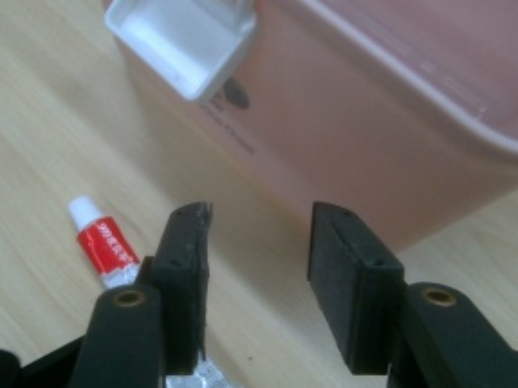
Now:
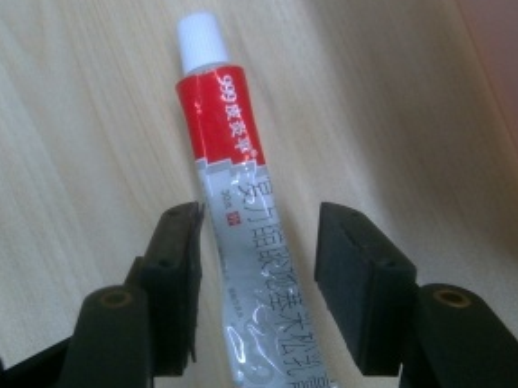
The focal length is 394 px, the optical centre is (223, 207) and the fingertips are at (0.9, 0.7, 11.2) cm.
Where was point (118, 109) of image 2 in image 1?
[47, 268]
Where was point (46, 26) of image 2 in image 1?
out of view
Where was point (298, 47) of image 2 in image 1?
[144, 195]
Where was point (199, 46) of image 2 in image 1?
[83, 214]
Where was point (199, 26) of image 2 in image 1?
[80, 203]
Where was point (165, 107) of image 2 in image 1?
[76, 256]
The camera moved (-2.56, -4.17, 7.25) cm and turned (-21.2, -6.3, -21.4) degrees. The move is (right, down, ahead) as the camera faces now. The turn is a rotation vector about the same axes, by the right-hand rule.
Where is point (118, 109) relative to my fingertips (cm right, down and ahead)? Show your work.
In image 1: (47, 268)
Lens distortion: small
Corrected for the turn = (47, 268) rotated by (21.2, 6.3, 21.4) degrees = (108, 63)
Disparity in y = 63 − 109 = -46 px
Pixels from centre = 63 − 207 = -144 px
Depth = (focal length × move down − pixels from centre × move ahead) ÷ disparity = (394 × (-4.17) − (-144) × 7.25) ÷ (-46) = (-1642.98 − (-1044)) ÷ (-46) = -598.98 ÷ (-46) = 13.0 cm
Right of the camera = (x − centre x) × depth ÷ focal length = (118 − 223) × 13.0 ÷ 394 = -3.5 cm
Down from the camera = (y − centre y) × depth ÷ focal length = (109 − 207) × 13.0 ÷ 394 = -3.2 cm
Offset = (right, down, depth) − fingertips = (-3.5, -3.2, 13.0) − (0.9, 0.7, 11.2) = (-4.4, -3.9, 1.8) cm
Would closing now pinch that exact spot? no
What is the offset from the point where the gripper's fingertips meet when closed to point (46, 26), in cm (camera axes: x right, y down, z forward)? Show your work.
In image 1: out of view, so can't triangulate
Depth by eye ≈ 13.0 cm
Right of the camera = (x − centre x) × depth ÷ focal length = (46 − 223) × 13.0 ÷ 394 = -5.8 cm
Down from the camera = (y − centre y) × depth ÷ focal length = (26 − 207) × 13.0 ÷ 394 = -6.0 cm
Offset = (right, down, depth) − fingertips = (-5.8, -6.0, 13.0) − (0.9, 0.7, 11.2) = (-6.7, -6.7, 1.8) cm
Would closing now pinch that exact spot? no
